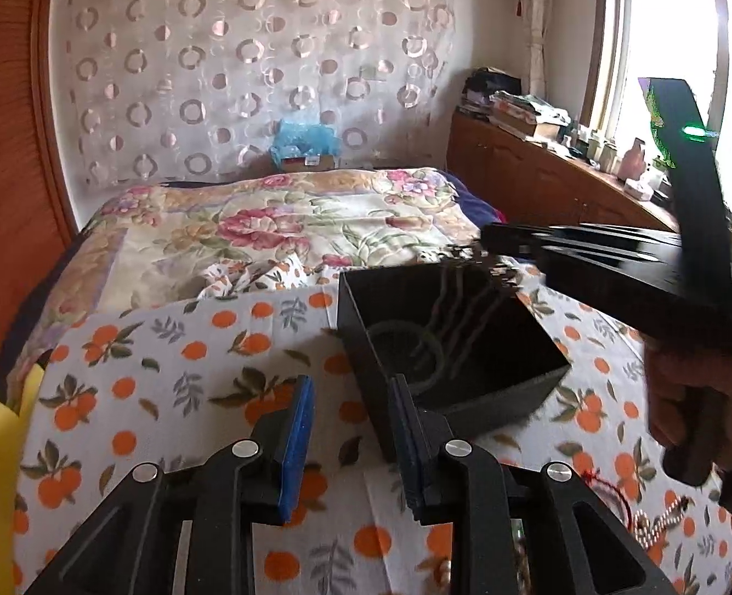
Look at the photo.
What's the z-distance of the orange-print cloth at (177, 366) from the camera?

About 22.7 centimeters

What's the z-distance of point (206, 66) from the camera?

About 132.6 centimeters

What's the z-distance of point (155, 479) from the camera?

About 5.8 centimeters

